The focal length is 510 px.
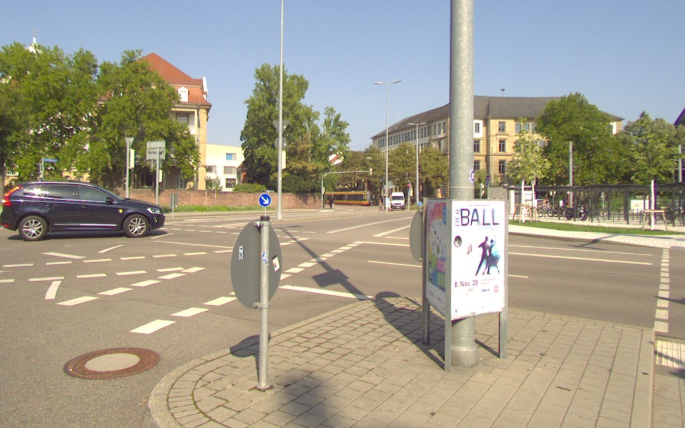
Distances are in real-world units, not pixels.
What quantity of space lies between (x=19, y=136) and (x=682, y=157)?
151ft

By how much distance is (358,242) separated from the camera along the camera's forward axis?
14.5 metres

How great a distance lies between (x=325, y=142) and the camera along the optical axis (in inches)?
3099

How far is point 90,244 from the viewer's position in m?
13.3

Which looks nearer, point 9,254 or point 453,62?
point 453,62

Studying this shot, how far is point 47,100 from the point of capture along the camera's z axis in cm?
5343

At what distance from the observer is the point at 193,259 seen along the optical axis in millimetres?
10530

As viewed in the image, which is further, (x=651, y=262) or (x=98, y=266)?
(x=651, y=262)

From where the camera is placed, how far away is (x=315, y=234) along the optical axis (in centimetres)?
1716

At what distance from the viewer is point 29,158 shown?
180 ft

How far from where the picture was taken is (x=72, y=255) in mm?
11125

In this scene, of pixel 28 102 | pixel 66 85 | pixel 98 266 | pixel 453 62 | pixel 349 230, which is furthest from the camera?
pixel 66 85

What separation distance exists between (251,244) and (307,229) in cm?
612

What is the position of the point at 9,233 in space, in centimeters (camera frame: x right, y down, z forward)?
(-915, 56, 1312)

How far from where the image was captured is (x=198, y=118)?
247 feet

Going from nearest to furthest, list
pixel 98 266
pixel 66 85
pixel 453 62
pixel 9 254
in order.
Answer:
pixel 453 62 → pixel 98 266 → pixel 9 254 → pixel 66 85

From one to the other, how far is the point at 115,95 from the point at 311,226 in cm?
5545

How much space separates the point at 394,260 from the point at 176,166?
66.2m

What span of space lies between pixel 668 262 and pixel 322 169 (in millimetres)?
62786

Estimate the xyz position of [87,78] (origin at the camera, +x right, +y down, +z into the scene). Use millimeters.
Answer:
(-30984, -16005, 57904)

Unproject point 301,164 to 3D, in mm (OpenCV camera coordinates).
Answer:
(-6269, -7149, 75120)

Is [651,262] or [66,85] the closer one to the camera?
[651,262]

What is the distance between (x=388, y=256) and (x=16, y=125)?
135 ft
